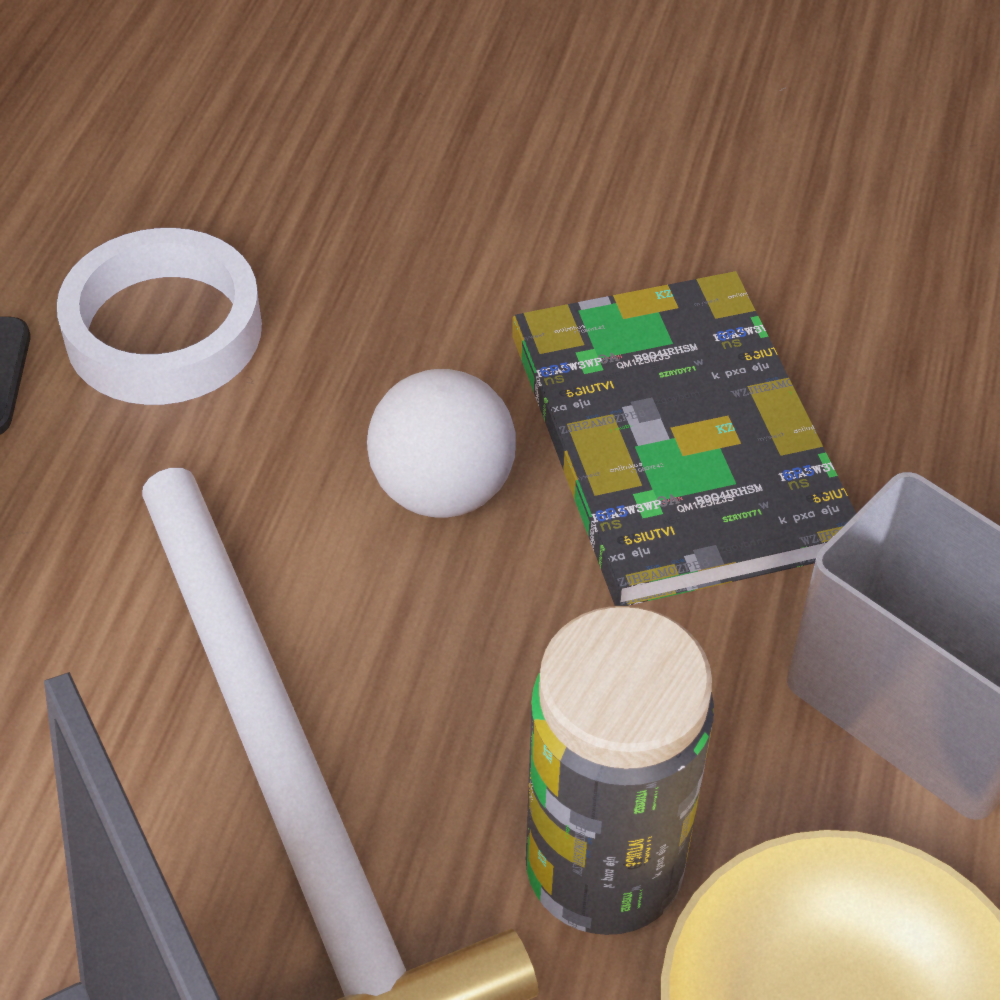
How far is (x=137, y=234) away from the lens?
919 millimetres

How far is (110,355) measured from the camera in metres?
0.868

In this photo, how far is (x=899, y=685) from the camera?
722 millimetres

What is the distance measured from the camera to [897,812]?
2.453 ft

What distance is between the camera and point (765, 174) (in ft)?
3.229

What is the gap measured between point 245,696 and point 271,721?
1.7cm

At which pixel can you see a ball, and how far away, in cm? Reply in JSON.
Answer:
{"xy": [441, 443], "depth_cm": 79.0}

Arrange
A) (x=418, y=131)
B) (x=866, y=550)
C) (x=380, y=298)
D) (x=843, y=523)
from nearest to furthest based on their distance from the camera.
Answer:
(x=866, y=550) → (x=843, y=523) → (x=380, y=298) → (x=418, y=131)

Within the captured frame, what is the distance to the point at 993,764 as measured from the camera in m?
0.711

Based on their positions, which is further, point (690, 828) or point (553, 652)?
point (690, 828)

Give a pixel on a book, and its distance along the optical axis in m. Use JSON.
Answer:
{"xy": [680, 437], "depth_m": 0.850}

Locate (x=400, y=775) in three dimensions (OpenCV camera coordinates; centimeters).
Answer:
(-4.1, 11.5, 75.7)

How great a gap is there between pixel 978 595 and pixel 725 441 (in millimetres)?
146

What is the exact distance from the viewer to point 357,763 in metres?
0.760

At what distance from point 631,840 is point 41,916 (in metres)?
0.243

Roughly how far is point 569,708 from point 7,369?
1.322 ft

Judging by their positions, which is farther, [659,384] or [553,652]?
[659,384]

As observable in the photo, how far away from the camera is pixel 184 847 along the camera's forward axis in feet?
2.415

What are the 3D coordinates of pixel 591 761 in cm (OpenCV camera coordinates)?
(3.1, 8.8, 61.4)
